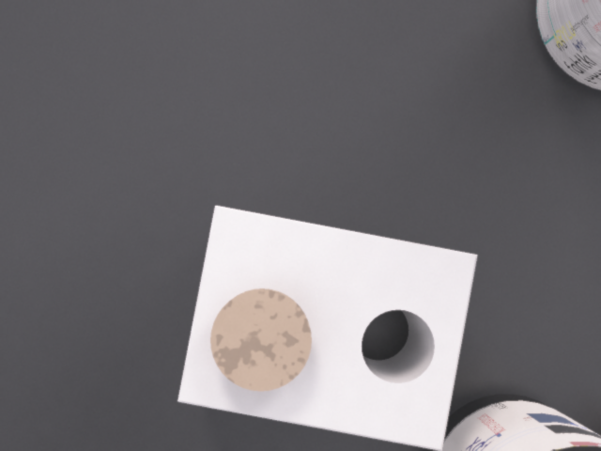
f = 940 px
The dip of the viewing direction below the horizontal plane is 88 degrees.
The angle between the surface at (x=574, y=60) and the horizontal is 90 degrees.
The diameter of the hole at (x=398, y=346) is 1.9 cm.
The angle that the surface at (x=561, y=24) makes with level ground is 90 degrees.
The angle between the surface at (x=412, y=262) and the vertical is 90 degrees.
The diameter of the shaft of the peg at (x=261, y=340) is 2.6 cm.
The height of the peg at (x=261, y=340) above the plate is 0.8 cm.
